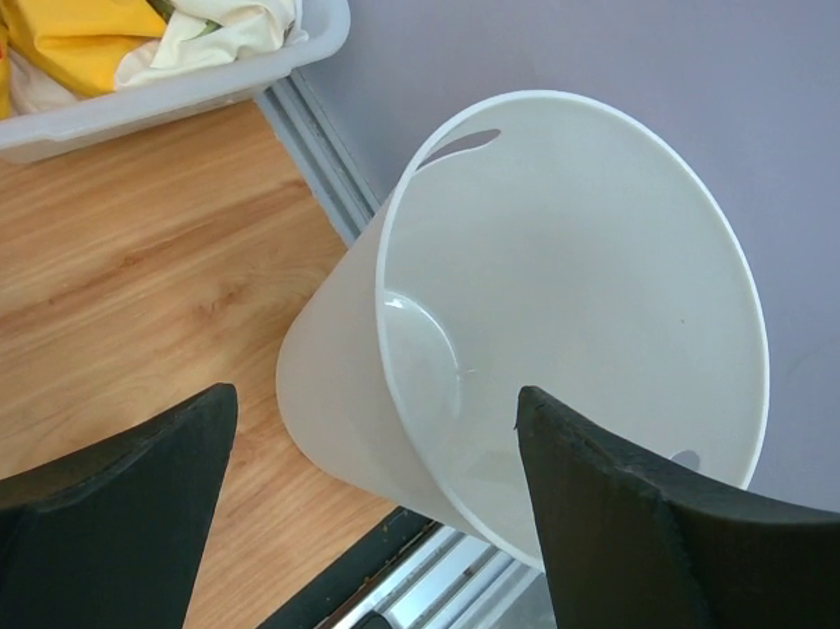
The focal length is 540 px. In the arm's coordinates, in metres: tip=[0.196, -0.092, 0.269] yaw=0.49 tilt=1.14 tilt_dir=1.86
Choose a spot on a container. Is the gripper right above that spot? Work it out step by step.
Container: pixel (21, 139)
Spot straight below the gripper: (246, 432)
Gap right in the picture: about -0.132 m
Gap up in the picture: about 0.136 m
Picture right, in the arm's axes = (cos(yaw), sin(yaw)) = (cos(0.49), sin(0.49)) = (0.882, 0.471)
Picture up, in the arm's axes = (-sin(yaw), cos(yaw)) = (-0.471, 0.882)
Move = gap right * picture right + gap up * picture up = -0.132 * (0.882, 0.471) + 0.136 * (-0.471, 0.882) = (-0.180, 0.058) m
Goal = tip + move = (0.196, -0.092) + (-0.180, 0.058) = (0.016, -0.034) m
Distance to move = sqrt((-0.180)^2 + 0.058^2) = 0.189 m
Lined up (within 0.02 m)? 0.189 >= 0.02, so no
